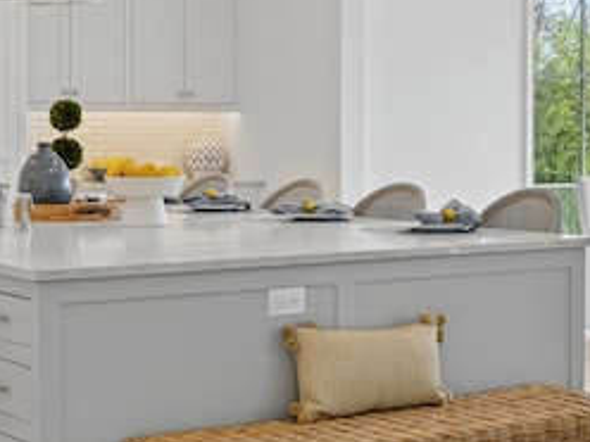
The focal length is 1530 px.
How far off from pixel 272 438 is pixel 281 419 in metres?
0.32

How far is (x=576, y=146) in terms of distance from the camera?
10309 millimetres

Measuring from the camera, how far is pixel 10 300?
150 inches

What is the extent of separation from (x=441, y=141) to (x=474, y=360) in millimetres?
5078

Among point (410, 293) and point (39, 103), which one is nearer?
point (410, 293)

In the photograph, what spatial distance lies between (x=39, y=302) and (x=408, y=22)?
231 inches

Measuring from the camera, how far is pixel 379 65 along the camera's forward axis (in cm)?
908

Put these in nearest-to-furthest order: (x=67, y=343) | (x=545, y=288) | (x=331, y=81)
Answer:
(x=67, y=343)
(x=545, y=288)
(x=331, y=81)

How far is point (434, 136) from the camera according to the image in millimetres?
9337

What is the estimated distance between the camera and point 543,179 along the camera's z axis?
33.0 ft

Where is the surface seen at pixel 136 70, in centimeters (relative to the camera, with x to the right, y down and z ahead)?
(-93, -89, 899)

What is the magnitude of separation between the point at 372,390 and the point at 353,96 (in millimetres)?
4730

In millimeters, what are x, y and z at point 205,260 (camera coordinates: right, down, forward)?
(-225, 98, 3890)

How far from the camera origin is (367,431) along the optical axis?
380 centimetres

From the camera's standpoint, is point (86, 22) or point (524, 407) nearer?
point (524, 407)

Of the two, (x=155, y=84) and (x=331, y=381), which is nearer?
(x=331, y=381)

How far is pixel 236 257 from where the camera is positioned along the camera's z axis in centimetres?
393

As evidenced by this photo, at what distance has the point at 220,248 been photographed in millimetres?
4259

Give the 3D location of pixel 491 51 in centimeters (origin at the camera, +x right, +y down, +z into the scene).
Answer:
(125, -108, 962)

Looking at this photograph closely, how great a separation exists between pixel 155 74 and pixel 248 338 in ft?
17.2

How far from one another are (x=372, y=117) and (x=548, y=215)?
12.7 feet

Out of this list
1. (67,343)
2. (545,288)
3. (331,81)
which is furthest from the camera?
(331,81)

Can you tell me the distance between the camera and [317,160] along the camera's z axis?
872 centimetres
